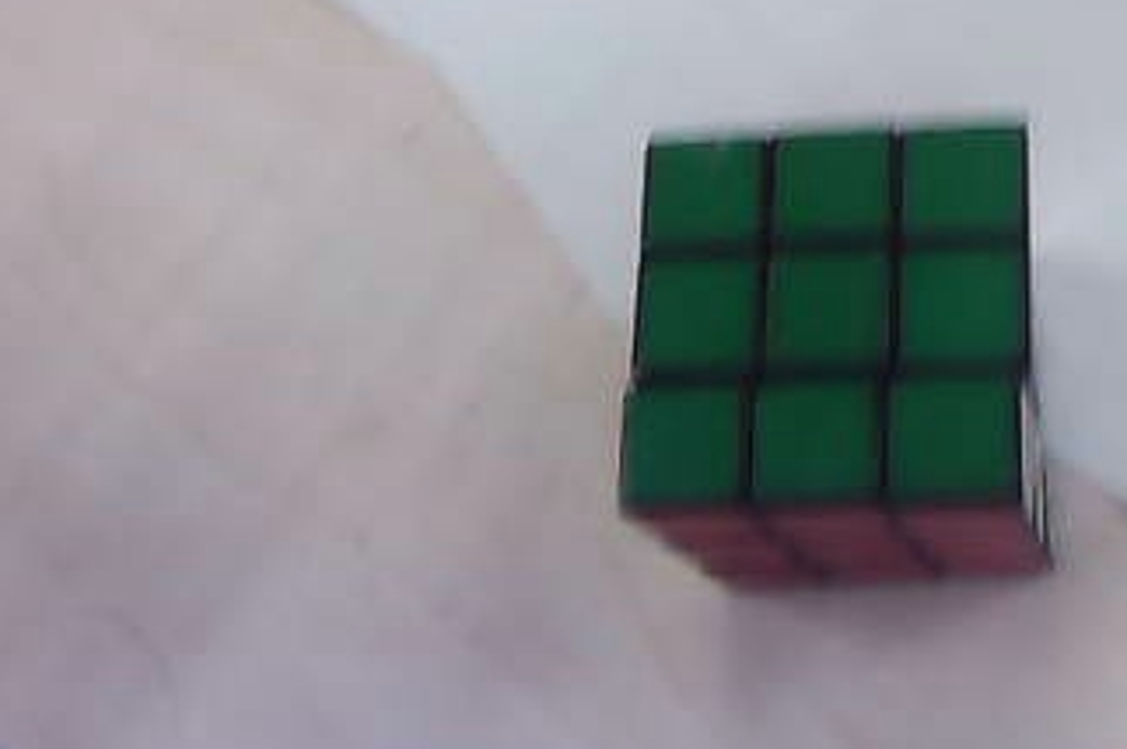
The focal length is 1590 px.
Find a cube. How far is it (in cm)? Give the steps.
Location: (831, 411)
Endpoints: (632, 367), (1031, 348)
Apparent size = sqrt((1031 - 632)^2 + (367 - 348)^2) = 399 px
Actual size ≈ 5.7 cm
Depth = focal length * actual size / apparent size = 1590 * 5.7 / 399 = 22.7 cm
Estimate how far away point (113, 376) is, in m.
0.311
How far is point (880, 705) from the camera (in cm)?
26.6
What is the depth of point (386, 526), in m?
0.291
